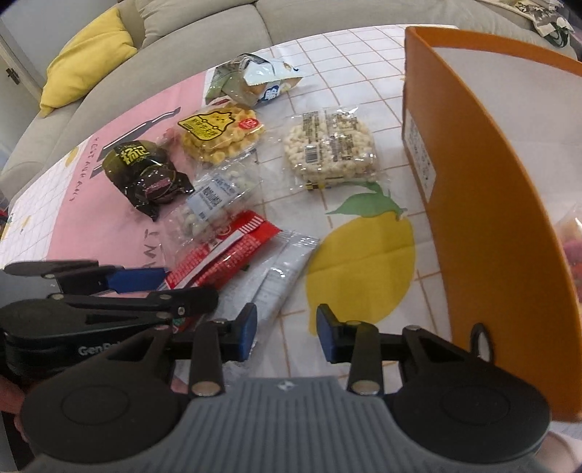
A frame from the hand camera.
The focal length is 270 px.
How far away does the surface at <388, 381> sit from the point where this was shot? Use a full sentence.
The estimated depth of the surface at <388, 381> from the camera is 5.4 inches.

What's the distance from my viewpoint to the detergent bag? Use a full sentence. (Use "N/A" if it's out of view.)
N/A

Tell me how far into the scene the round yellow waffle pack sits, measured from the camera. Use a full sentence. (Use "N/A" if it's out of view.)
The range from the camera to the round yellow waffle pack is 9.4 inches.

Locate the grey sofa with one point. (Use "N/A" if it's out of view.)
<204, 22>

